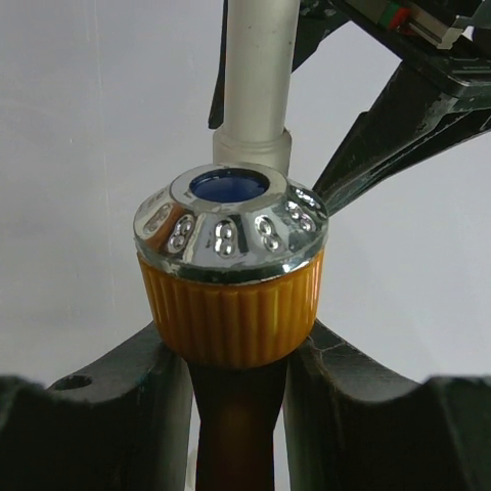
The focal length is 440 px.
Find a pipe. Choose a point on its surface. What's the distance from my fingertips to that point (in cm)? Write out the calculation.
Where the fingertips would meet: pixel (236, 297), depth ≈ 15.0 cm
Pipe: pixel (251, 137), depth ≈ 16.6 cm
Forward = object depth − fingertip depth = 16.6 − 15.0 = 1.6 cm
Right of the fingertips ≈ 0.5 cm
Down from the fingertips ≈ -5.8 cm
Total distance = √(forward² + right² + down²) = √(1.6² + 0.5² + (-5.8)²) = 6.0 cm
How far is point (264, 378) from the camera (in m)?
0.094
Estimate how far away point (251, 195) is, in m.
0.089
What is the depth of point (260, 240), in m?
0.078
